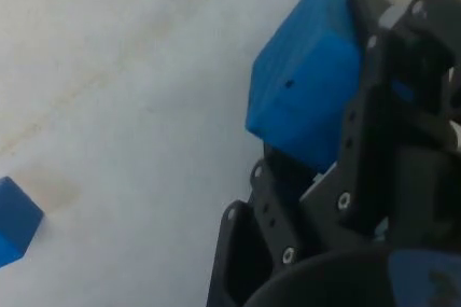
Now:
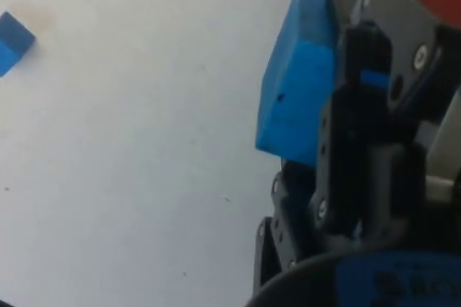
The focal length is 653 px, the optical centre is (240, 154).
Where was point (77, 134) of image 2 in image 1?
out of view
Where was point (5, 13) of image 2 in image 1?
[5, 179]
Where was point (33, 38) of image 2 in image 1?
[41, 215]
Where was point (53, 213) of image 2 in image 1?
out of view
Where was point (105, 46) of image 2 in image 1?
[145, 237]
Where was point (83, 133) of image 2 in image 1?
out of view
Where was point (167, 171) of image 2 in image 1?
out of view
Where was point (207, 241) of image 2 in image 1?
out of view
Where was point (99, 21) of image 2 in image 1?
[147, 206]
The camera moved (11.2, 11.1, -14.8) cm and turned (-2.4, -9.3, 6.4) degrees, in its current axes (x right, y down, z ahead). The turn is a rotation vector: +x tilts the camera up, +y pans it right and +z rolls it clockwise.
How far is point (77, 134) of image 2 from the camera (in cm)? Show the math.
Match in image 1: out of view, so can't triangulate
Depth: about 54.9 cm
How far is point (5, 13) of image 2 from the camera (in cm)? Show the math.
Match in image 1: (5, 179)
Lens distortion: small
Without the rotation = (5, 179) rotated by (2.4, 9.3, -6.4) degrees = (122, 170)
Parallax in y = 170 - 13 = 157 px
Pixels from centre = 170 - 154 = 16 px
Depth = (focal length * move down - pixels from centre * move ahead) / parallax = (653 * 11.1 - 16 * (-14.8)) / 157 = (7248.3 - (-236.8)) / 157 = 7485.1 / 157 = 47.7 cm
